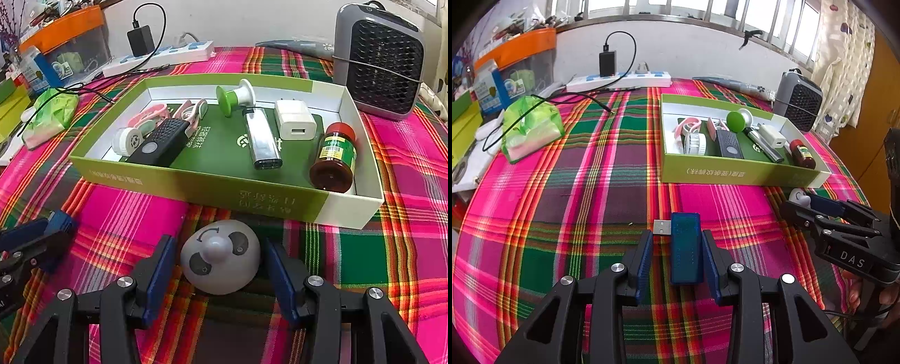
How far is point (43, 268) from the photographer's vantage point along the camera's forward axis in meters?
0.11

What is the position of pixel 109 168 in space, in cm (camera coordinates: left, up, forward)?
(8.5, 1.0, 14.3)

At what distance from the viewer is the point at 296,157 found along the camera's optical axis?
168 mm

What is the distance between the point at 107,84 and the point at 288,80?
0.36 metres

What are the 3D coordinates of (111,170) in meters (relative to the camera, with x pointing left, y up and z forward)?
(0.083, 0.009, 0.143)

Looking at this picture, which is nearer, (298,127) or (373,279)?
(373,279)

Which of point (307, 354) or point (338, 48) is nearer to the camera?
point (307, 354)

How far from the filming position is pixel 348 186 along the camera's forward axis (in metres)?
0.12

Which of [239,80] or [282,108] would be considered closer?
[282,108]

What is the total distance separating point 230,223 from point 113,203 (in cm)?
10.4

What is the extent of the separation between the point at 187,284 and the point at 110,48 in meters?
0.76

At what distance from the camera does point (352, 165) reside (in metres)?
0.12

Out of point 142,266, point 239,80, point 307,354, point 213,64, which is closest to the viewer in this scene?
point 307,354

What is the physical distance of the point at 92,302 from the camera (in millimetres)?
62

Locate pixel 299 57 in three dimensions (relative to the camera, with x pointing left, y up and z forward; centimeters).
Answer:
(-14.9, 24.5, 34.8)

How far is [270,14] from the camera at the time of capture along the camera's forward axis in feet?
1.39

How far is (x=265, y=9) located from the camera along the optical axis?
0.41 metres

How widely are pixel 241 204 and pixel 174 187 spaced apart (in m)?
0.04

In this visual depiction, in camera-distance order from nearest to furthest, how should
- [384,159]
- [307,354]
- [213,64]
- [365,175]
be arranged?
[307,354], [365,175], [384,159], [213,64]

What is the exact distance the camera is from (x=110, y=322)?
5.1cm

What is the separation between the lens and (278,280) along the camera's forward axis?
8.6cm

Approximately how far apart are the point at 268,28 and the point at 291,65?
9.96 inches

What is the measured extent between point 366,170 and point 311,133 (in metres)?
0.06
